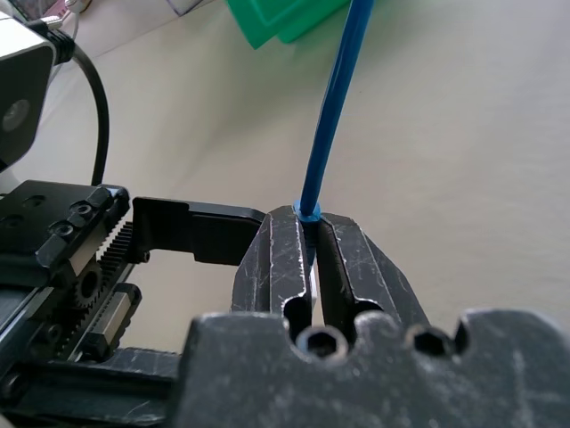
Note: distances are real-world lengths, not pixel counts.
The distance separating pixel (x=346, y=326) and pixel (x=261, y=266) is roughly 0.02 meters.
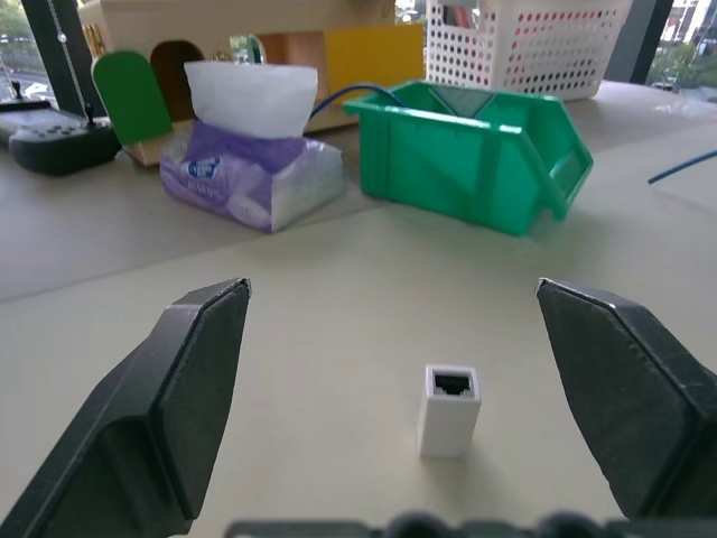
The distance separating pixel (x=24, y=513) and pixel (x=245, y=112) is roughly 0.35 meters.
